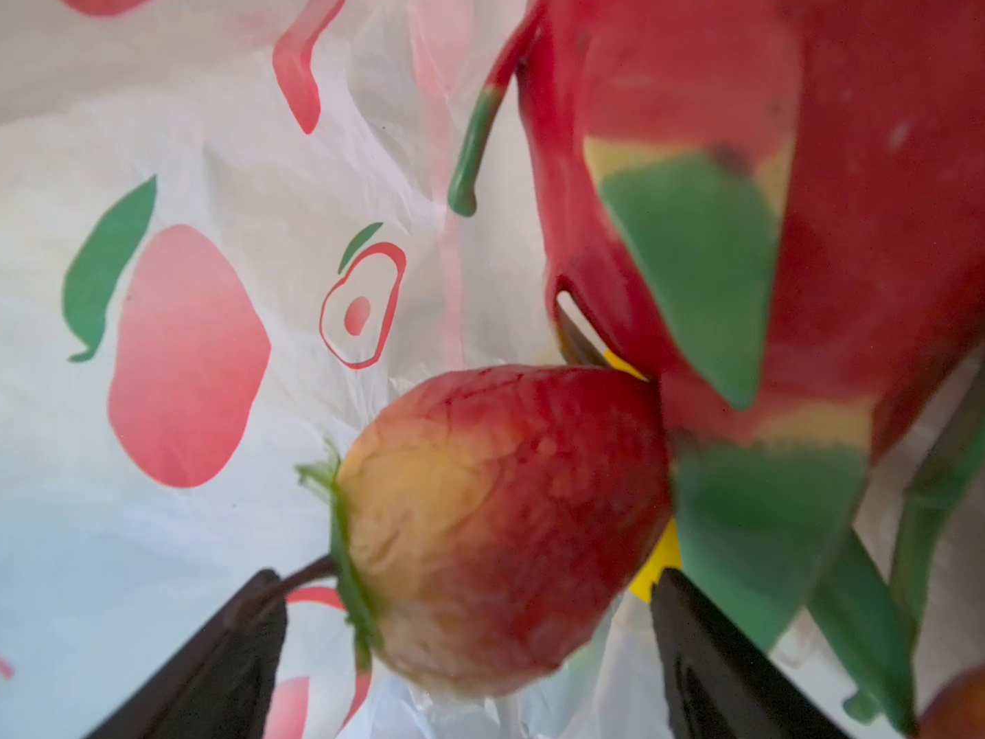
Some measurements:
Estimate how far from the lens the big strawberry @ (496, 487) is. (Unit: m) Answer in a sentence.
The big strawberry @ (496, 487) sits about 0.085 meters away.
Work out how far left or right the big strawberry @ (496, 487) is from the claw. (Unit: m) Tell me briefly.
Best guess: 0.007 meters right.
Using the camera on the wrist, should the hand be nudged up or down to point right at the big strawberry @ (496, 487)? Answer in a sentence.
I'd say up.
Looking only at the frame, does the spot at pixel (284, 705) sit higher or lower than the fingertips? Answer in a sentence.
The spot at pixel (284, 705) is lower in the frame.
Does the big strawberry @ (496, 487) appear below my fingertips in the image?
No.
